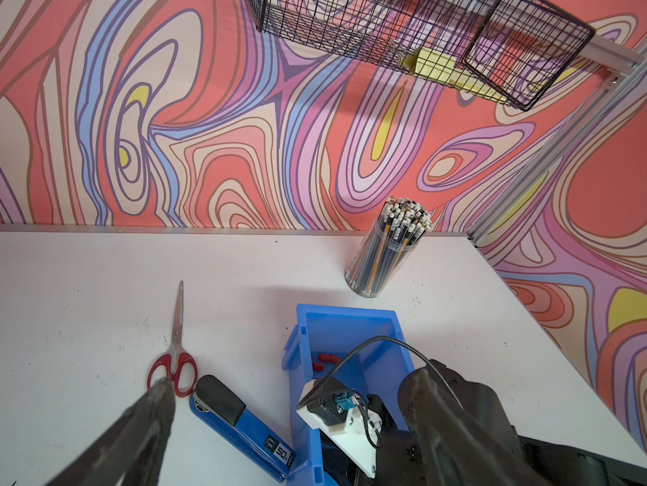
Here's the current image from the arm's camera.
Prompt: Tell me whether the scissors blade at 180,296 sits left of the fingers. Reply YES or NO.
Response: YES

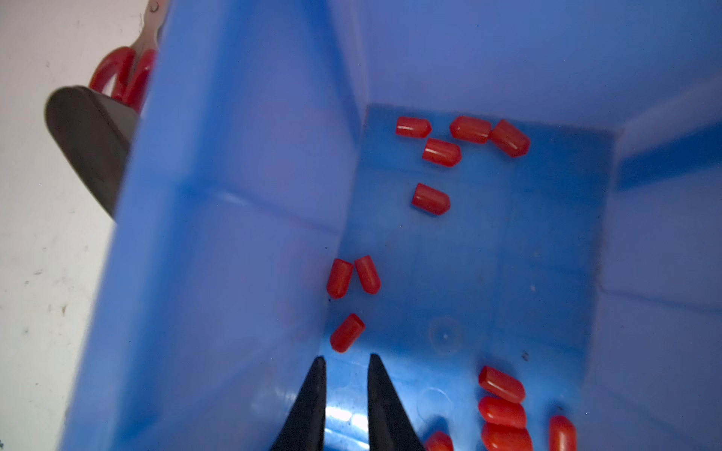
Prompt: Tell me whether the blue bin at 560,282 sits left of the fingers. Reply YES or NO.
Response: NO

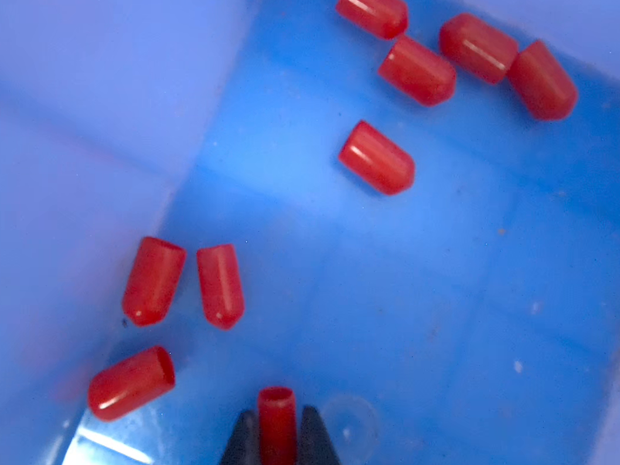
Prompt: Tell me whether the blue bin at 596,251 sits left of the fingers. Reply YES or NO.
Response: NO

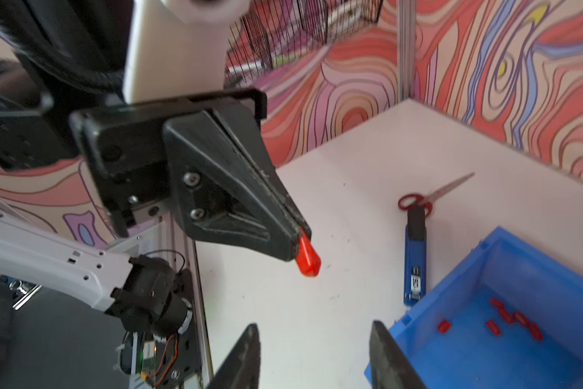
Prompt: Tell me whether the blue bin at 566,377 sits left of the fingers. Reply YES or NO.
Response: NO

